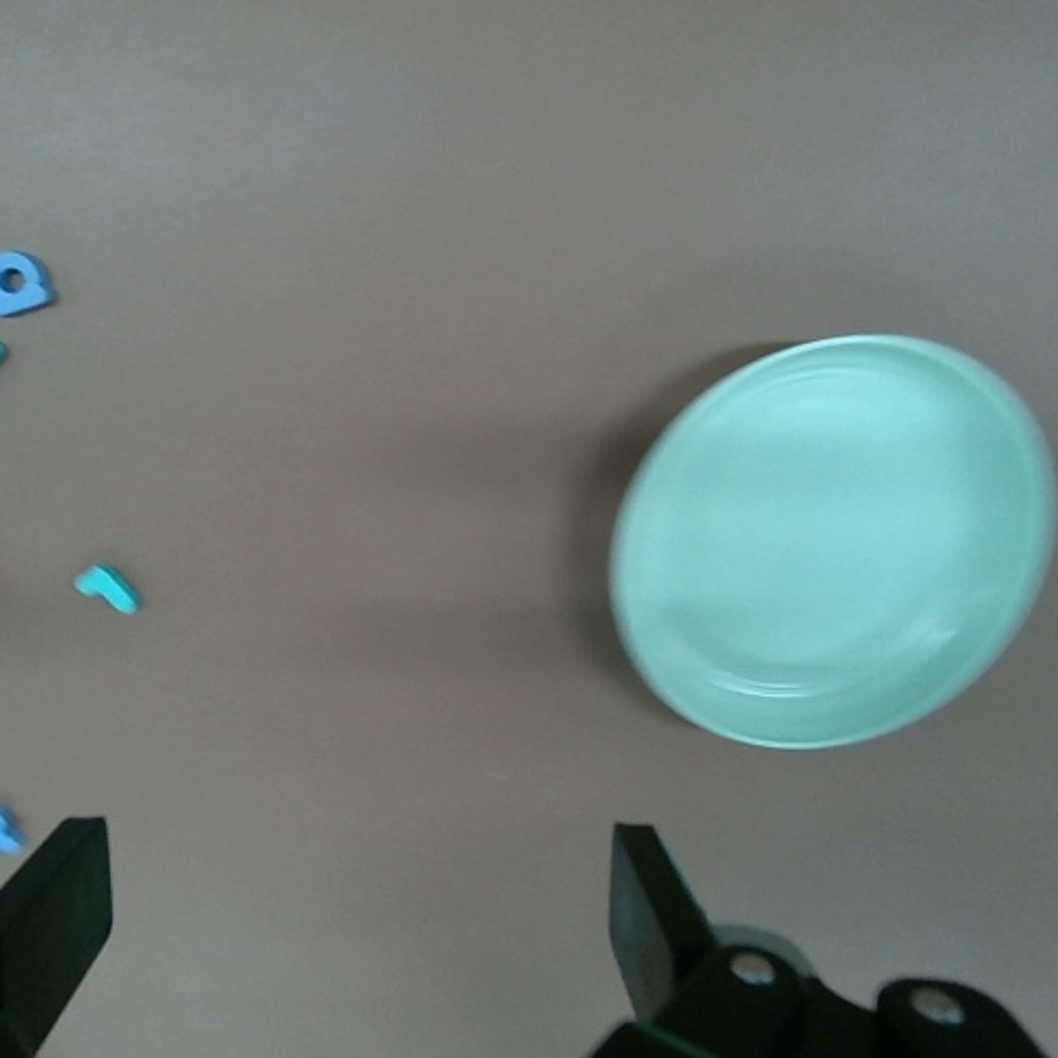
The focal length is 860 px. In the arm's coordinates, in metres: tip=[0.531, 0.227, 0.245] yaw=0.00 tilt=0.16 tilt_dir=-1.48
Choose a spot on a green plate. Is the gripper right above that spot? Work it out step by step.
Green plate: pixel (832, 541)
Going straight down, the gripper lands at: (387, 516)
Error right in the picture ≈ 0.210 m
Error up in the picture ≈ -0.013 m
Picture right, in the arm's axes = (cos(yaw), sin(yaw)) = (cos(0.00), sin(0.00)) = (1.000, 0.000)
Picture up, in the arm's axes = (-sin(yaw), cos(yaw)) = (0.000, 1.000)
Move = error right × picture right + error up × picture up = 0.210 × (1.000, 0.000) + (-0.013) × (0.000, 1.000) = (0.210, -0.013) m
Target = tip + move = (0.531, 0.227) + (0.210, -0.013) = (0.741, 0.214) m
Length of the move = √(0.210² + (-0.013)²) = 0.210 m
Lined up (within 0.02 m)? 0.210 ≥ 0.02, so no
